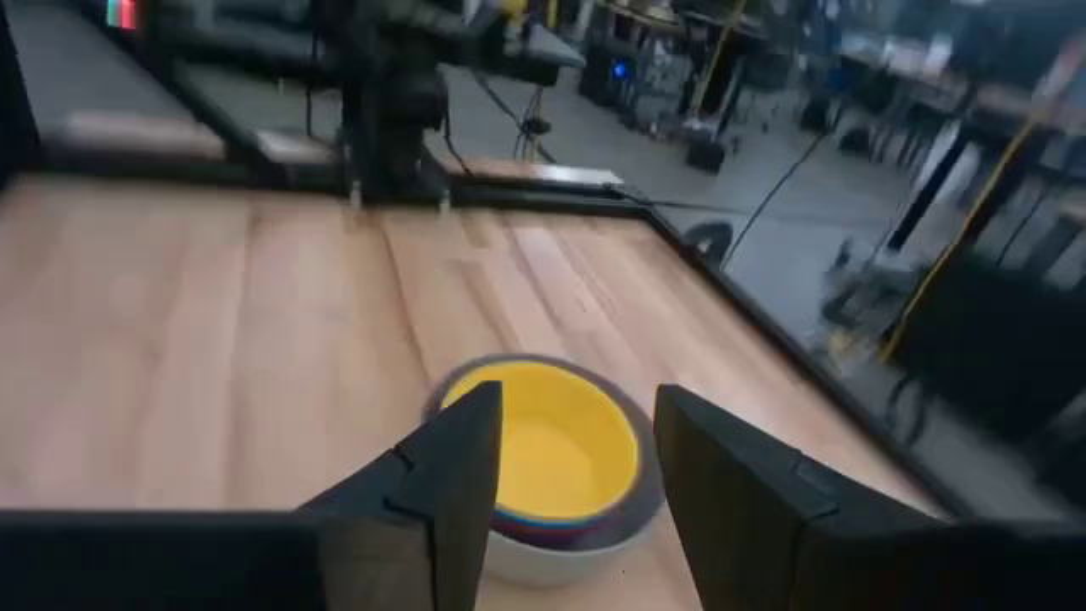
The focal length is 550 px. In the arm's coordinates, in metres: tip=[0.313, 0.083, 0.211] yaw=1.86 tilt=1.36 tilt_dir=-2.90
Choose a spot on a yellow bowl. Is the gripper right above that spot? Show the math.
Yellow bowl: pixel (542, 445)
Going straight down, the gripper lands: below the picture
Gap right in the picture ≈ 0.033 m
Gap up in the picture ≈ 0.167 m
Picture right, in the arm's axes = (cos(yaw), sin(yaw)) = (cos(1.86), sin(1.86)) = (-0.285, 0.958)
Picture up, in the arm's axes = (-sin(yaw), cos(yaw)) = (-0.958, -0.285)
Move = gap right × picture right + gap up × picture up = 0.033 × (-0.285, 0.958) + 0.167 × (-0.958, -0.285) = (-0.169, -0.016) m
New position = tip + move = (0.313, 0.083) + (-0.169, -0.016) = (0.144, 0.067) m
Length of the move = √((-0.169)² + (-0.016)²) = 0.170 m
Lined up (within 0.02 m)? 0.170 ≥ 0.02, so no
